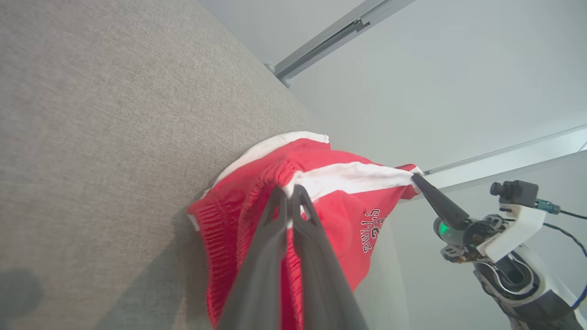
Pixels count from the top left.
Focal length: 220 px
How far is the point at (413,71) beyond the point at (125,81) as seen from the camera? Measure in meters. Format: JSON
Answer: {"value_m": 0.543}
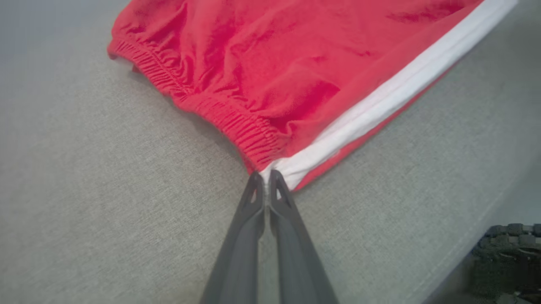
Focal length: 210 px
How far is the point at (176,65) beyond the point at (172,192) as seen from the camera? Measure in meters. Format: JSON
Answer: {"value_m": 0.026}
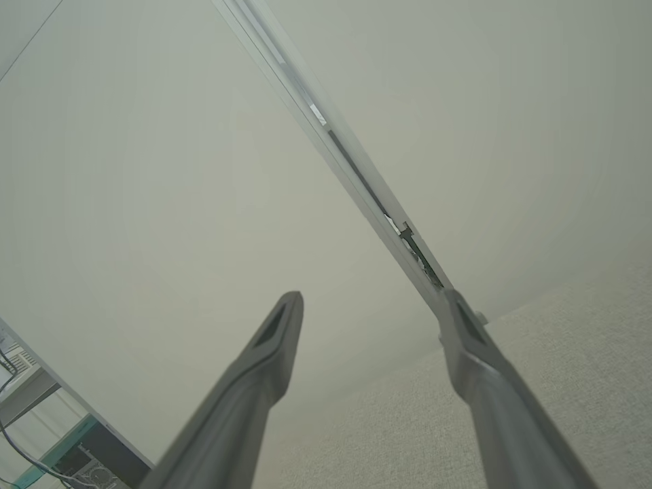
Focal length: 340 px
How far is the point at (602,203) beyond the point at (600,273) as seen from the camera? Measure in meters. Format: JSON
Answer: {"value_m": 0.226}
